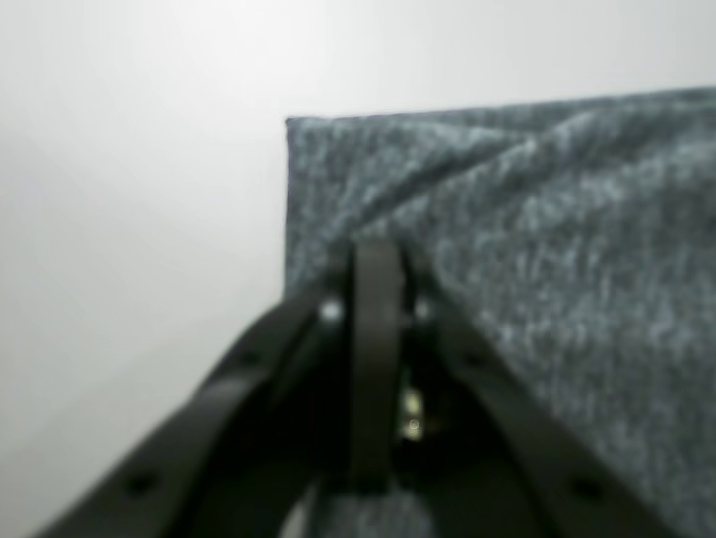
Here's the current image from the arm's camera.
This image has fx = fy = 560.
The estimated depth of pixel (111, 174) from the camera is 121 mm.
Between pixel (610, 370) and pixel (549, 342), the distance is 15 mm.
Along the camera's viewing axis, pixel (129, 123) is 122 mm out.
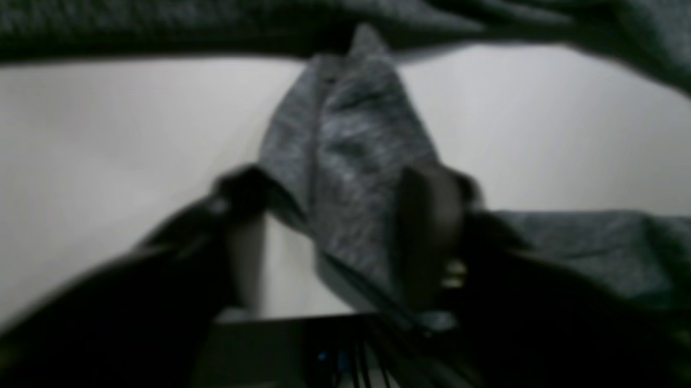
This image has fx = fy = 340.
The estimated depth of pixel (113, 23) from the camera is 101 mm.
Between pixel (513, 58) and pixel (419, 62), the distance is 44 mm.
Along the camera's viewing axis, pixel (556, 184) is 155 mm out.
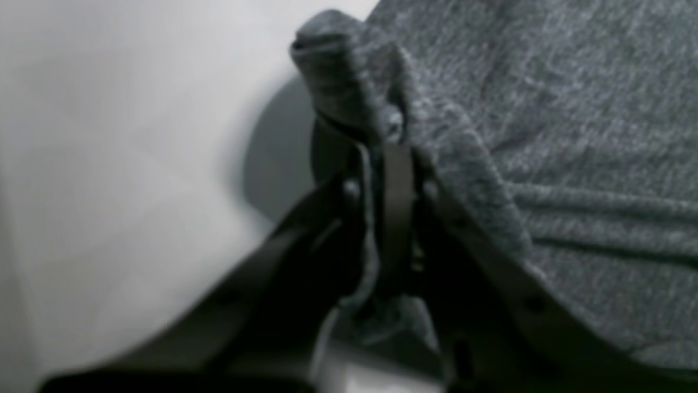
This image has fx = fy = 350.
The estimated depth of pixel (0, 392) from the camera is 126 mm.
Between pixel (75, 95) and pixel (88, 315), the distance is 77 mm.
Along the camera's viewing axis, pixel (557, 169) is 157 mm out.
